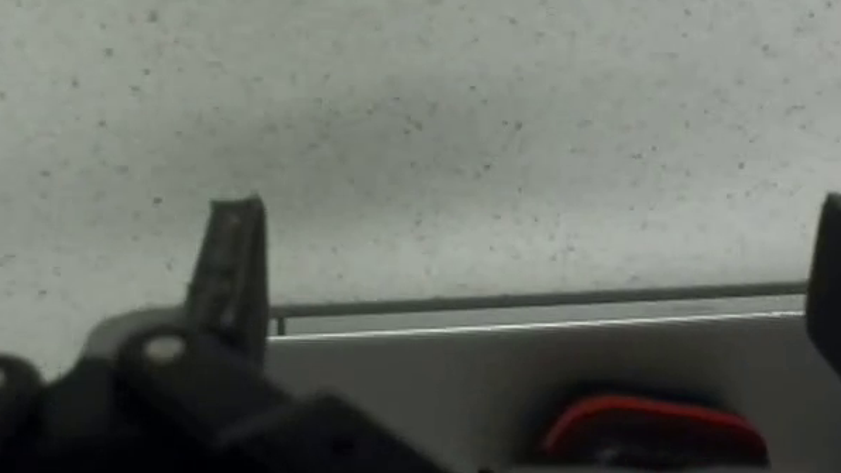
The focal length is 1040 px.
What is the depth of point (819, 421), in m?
0.358
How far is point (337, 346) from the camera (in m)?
0.327
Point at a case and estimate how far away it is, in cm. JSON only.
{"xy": [652, 429], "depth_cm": 31.7}
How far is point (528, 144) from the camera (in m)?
0.319
